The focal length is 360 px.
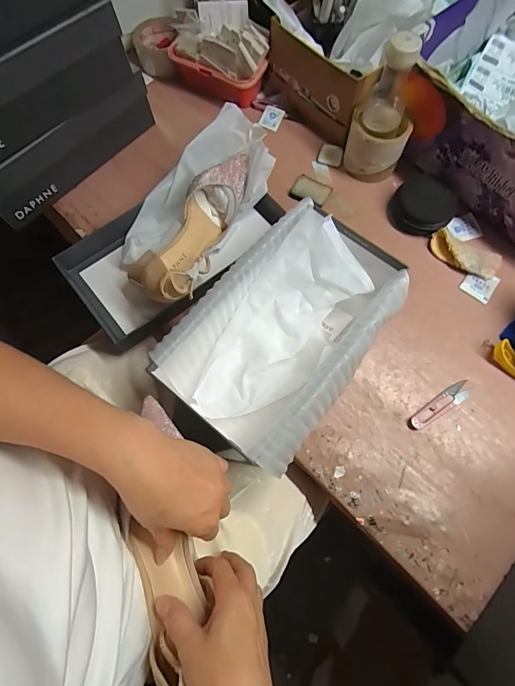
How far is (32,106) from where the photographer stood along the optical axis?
0.46m

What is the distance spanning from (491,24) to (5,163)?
78.1 centimetres

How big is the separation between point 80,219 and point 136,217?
10.8 cm

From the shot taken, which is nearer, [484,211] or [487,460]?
[487,460]

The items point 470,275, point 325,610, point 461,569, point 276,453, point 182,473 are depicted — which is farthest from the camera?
point 325,610

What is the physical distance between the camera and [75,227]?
56.6 cm

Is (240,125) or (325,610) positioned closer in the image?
(240,125)

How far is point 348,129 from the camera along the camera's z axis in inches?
22.19

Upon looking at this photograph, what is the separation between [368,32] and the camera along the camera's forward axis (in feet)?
1.72

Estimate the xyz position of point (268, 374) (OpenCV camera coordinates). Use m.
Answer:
(0.015, 0.040, 0.448)

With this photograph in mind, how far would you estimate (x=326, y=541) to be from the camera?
1.04 m

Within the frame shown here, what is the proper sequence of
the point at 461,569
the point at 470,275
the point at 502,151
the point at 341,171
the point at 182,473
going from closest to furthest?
the point at 182,473
the point at 461,569
the point at 502,151
the point at 470,275
the point at 341,171

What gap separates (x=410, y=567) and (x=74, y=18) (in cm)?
76.6

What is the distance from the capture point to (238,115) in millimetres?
524

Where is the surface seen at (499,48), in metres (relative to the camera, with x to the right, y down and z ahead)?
(0.420, -0.511, 0.586)

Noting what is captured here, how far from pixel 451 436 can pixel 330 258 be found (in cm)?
28.1

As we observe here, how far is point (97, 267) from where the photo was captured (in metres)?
0.54

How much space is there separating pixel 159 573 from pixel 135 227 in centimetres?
44.8

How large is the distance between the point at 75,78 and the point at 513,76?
0.70m

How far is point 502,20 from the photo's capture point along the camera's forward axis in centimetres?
56.3

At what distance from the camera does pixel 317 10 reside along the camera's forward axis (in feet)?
1.78

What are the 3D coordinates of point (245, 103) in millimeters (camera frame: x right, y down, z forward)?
(-21, -449, 662)

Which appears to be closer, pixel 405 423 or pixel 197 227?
pixel 405 423
